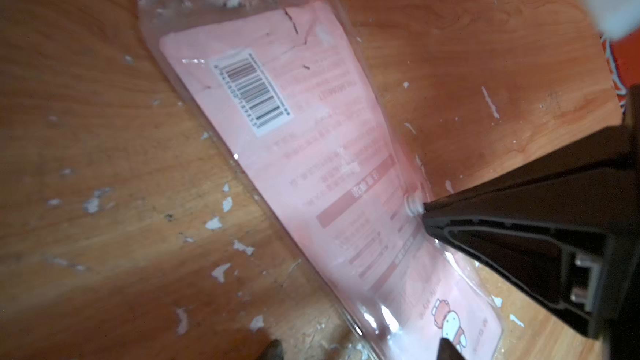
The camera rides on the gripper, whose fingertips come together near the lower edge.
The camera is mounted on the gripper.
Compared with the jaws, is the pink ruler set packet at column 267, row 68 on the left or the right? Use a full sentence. In the photo, the pink ruler set packet at column 267, row 68 is found to the left of the gripper.
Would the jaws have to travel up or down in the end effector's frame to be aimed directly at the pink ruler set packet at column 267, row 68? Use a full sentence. In the gripper frame, the vertical direction toward the pink ruler set packet at column 267, row 68 is up.
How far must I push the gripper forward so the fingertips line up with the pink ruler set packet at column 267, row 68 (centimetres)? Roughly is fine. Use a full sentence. The forward offset of the pink ruler set packet at column 267, row 68 from the gripper's fingertips along the tool axis is 6cm.
